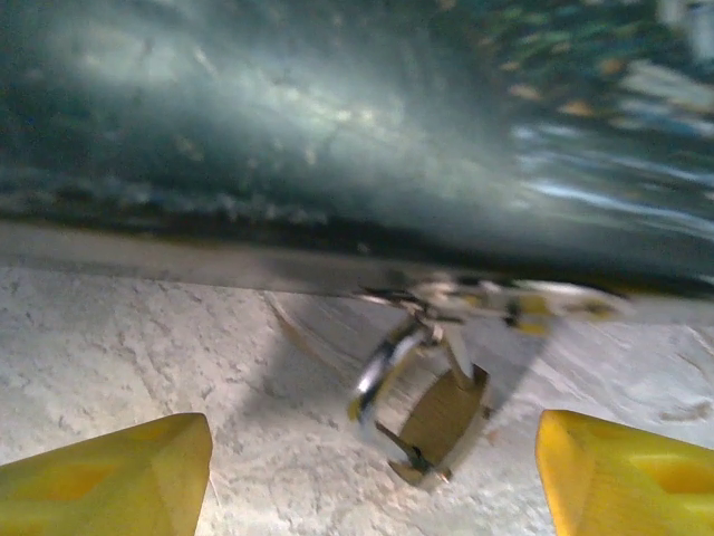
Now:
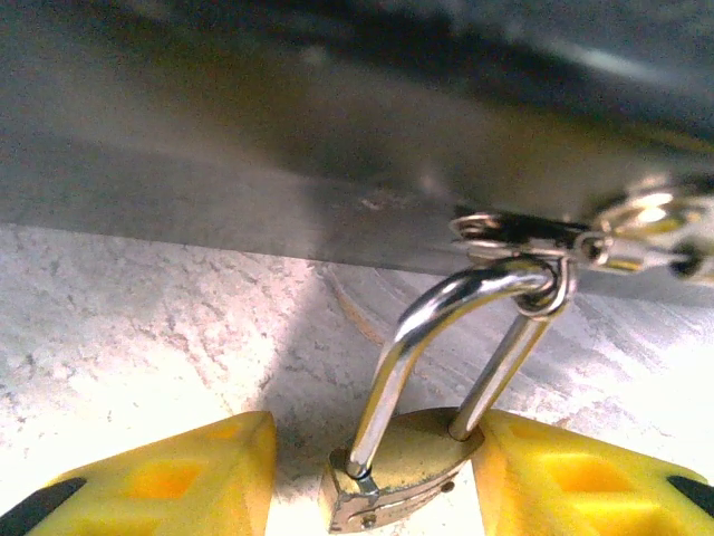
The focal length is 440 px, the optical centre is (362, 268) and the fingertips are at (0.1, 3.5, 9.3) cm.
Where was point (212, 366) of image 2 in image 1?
[158, 377]
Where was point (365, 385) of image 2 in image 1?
[301, 397]
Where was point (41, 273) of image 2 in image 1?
[2, 292]
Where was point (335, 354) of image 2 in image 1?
[273, 368]
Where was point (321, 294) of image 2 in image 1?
[262, 312]
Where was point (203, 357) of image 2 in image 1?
[149, 369]
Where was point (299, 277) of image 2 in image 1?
[241, 297]
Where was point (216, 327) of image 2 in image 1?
[163, 342]
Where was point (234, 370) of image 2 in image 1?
[178, 381]
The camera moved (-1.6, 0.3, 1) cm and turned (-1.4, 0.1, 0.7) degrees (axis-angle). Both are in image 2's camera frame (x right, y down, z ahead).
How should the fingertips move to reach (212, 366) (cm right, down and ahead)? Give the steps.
In image 1: (158, 377)
Lens distortion: small
Without the rotation = (158, 377) rotated by (1.4, -0.1, -0.7) degrees = (160, 368)
Disparity in x = 160 - 212 = -52 px
Pixels from centre = 160 - 362 = -202 px
Depth = (focal length × move right - pixels from centre × move ahead) / disparity = (440 × (-1.6) - (-202) × 1) / (-52) = (-704 - (-202)) / (-52) = -502 / (-52) = 9.7 cm
Right of the camera = (x - centre x) × depth / focal length = (212 - 362) × 9.7 / 440 = -3.3 cm
Down from the camera = (y - centre y) × depth / focal length = (366 - 268) × 9.7 / 440 = 2.2 cm
From the fingertips = (right, down, depth) - fingertips = (-3.3, 2.2, 9.7) - (0.1, 3.5, 9.3) = (-3.4, -1.3, 0.4) cm
If I closed now, would that point be between the fingertips? maybe
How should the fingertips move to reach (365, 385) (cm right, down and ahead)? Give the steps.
In image 1: (301, 397)
Lens distortion: small
Without the rotation = (301, 397) rotated by (1.4, -0.1, -0.7) degrees = (302, 386)
Disparity in x = 302 - 365 = -63 px
Pixels from centre = 302 - 362 = -60 px
Depth = (focal length × move right - pixels from centre × move ahead) / disparity = (440 × (-1.6) - (-60) × 1) / (-63) = (-704 - (-60)) / (-63) = -644 / (-63) = 10.2 cm
Right of the camera = (x - centre x) × depth / focal length = (365 - 362) × 10.2 / 440 = 0.1 cm
Down from the camera = (y - centre y) × depth / focal length = (385 - 268) × 10.2 / 440 = 2.7 cm
From the fingertips = (right, down, depth) - fingertips = (0.1, 2.7, 10.2) - (0.1, 3.5, 9.3) = (0.0, -0.8, 0.9) cm
If I closed now, would that point be between the fingertips? maybe
